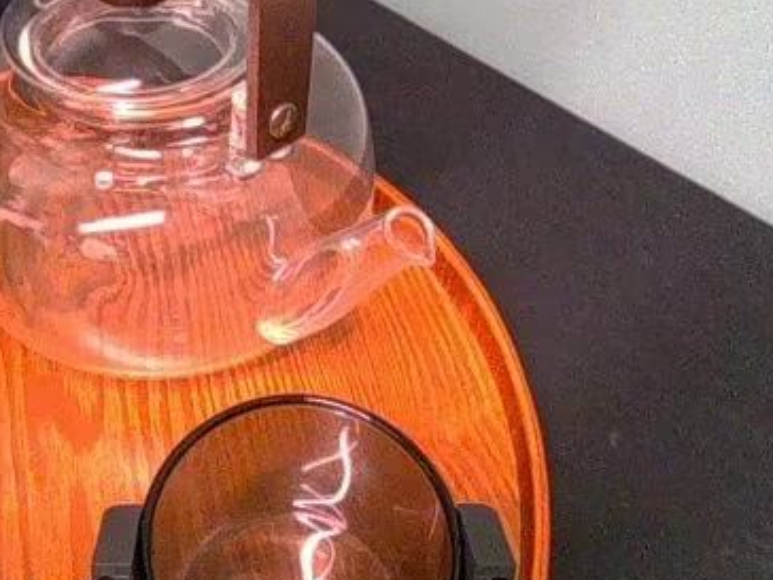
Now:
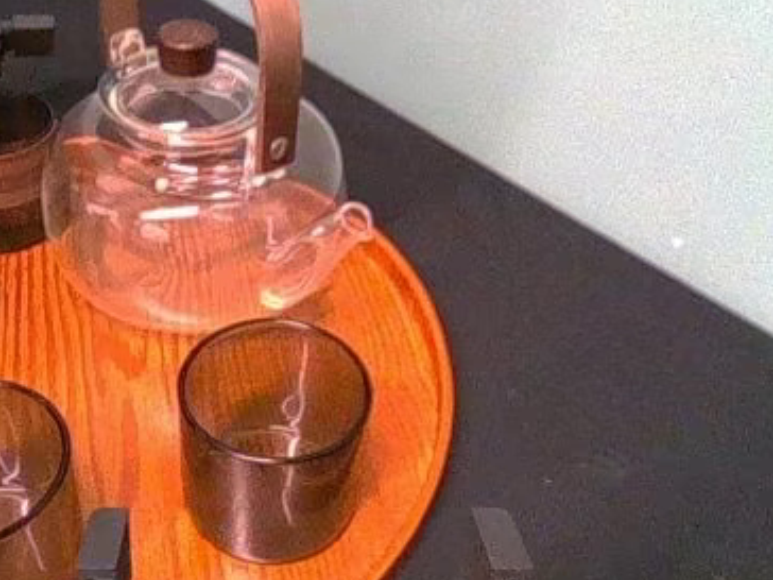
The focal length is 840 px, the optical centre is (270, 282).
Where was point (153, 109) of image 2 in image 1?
[89, 56]
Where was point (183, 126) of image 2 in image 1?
[134, 85]
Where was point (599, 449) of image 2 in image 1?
[751, 528]
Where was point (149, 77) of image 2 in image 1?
[80, 7]
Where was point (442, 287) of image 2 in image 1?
[504, 279]
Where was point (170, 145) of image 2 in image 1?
[117, 117]
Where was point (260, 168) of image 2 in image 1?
[254, 149]
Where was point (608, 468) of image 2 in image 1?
[768, 560]
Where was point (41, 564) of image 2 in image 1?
out of view
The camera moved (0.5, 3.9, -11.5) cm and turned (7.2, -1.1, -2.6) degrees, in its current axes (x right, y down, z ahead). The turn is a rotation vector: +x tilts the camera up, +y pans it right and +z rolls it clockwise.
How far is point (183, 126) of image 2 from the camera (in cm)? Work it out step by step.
Same point in image 1: (134, 85)
Lens distortion: small
Without the rotation = (134, 85) rotated by (-7.2, 1.1, 2.6) degrees = (160, 189)
Disparity in y = 189 - 126 = 63 px
Pixels from centre = 189 - 282 = -93 px
Depth = (focal length × move down - pixels from centre × move ahead) / disparity = (840 × 3.9 - (-93) × (-11.5)) / 63 = (3276 - 1069.5) / 63 = 2206.5 / 63 = 35.0 cm
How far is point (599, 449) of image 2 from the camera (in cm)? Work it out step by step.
Same point in image 1: (751, 528)
Lens distortion: small
Without the rotation = (751, 528) rotated by (-7.2, 1.1, 2.6) degrees = (782, 675)
Disparity in y = 675 - 449 = 226 px
Pixels from centre = 675 - 282 = 393 px
Depth = (focal length × move down - pixels from centre × move ahead) / disparity = (840 × 3.9 - 393 × (-11.5)) / 226 = (3276 - (-4519.5)) / 226 = 7795.5 / 226 = 34.5 cm
